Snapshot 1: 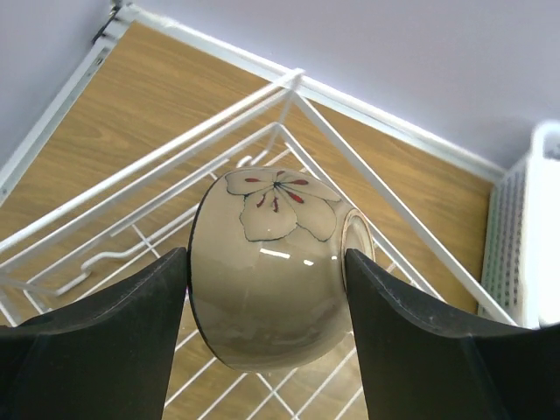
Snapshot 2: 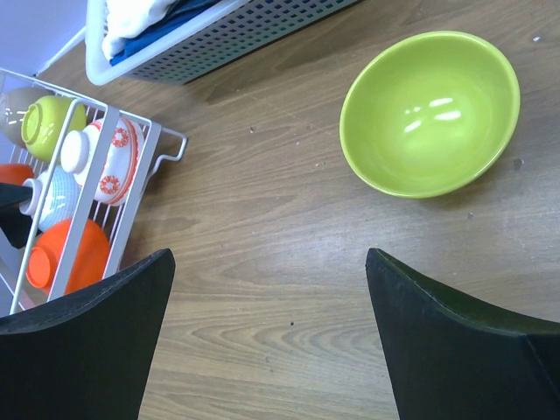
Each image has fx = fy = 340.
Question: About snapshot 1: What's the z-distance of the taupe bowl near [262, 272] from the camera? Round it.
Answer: 14 centimeters.

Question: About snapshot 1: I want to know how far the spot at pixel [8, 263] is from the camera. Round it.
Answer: 29 centimeters.

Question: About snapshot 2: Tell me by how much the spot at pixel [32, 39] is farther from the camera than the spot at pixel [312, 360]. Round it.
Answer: 38 centimeters.

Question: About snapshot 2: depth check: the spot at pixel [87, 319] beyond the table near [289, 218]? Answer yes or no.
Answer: No.

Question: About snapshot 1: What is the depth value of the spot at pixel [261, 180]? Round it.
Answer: 16 centimeters.

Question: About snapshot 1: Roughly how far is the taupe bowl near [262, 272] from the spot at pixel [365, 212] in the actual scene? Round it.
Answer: 29 centimeters.

